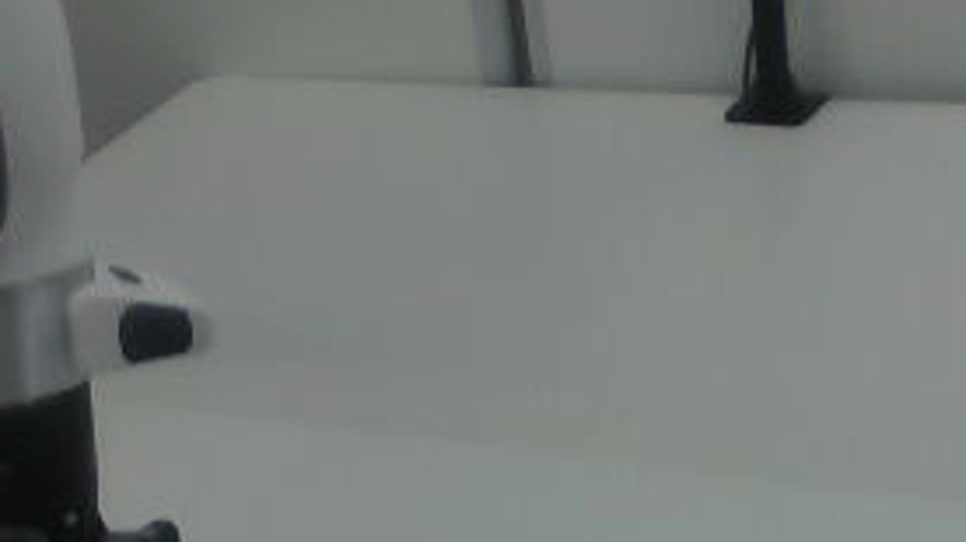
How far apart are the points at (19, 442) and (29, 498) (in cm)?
2.4
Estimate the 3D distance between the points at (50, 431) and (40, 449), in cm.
0.8
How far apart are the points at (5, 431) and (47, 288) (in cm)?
6.1
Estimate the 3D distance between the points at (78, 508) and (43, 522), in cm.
1.7
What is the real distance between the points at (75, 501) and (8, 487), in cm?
3.1
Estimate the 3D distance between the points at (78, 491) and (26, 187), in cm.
13.2
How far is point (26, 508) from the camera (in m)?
0.857
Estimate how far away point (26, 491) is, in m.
0.854
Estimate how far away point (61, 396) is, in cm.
86.6
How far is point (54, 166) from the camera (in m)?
0.813
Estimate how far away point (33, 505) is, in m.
0.857
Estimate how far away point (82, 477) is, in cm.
87.3
